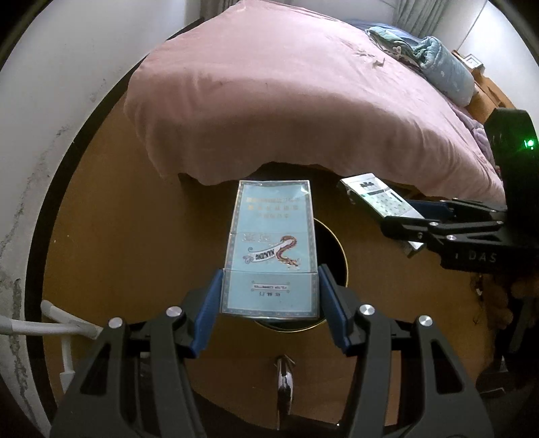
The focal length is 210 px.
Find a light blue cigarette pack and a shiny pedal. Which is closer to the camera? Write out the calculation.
Light blue cigarette pack: at (271, 246), depth ~ 12.6 cm
Shiny pedal: at (284, 380), depth ~ 41.9 cm
Compare the depths: 12.6 < 41.9
Closer: light blue cigarette pack
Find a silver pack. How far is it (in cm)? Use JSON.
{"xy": [380, 198], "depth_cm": 17.7}
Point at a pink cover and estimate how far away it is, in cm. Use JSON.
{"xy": [303, 87], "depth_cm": 33.5}
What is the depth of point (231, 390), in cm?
44.4
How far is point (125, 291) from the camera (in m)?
0.499
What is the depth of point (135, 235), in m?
0.577
